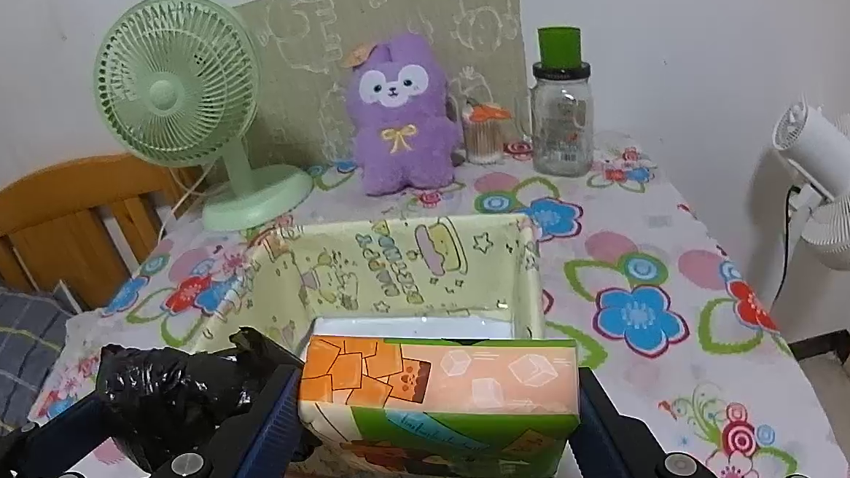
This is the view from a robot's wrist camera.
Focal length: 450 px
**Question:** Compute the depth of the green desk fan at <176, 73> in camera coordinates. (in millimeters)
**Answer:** Around 396 mm

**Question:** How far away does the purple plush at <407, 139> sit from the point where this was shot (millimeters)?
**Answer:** Around 537 mm

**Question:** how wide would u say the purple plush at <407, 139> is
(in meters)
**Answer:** Around 0.121 m

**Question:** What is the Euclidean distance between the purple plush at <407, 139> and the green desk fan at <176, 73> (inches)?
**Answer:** Around 11.3 in

